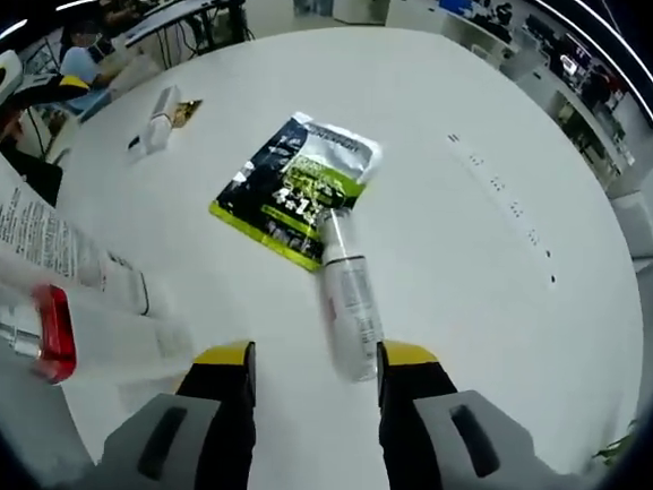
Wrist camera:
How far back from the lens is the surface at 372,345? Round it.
14 cm

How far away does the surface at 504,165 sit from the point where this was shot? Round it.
26 cm

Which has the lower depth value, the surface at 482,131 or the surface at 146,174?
the surface at 146,174

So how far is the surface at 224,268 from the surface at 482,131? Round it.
40 cm

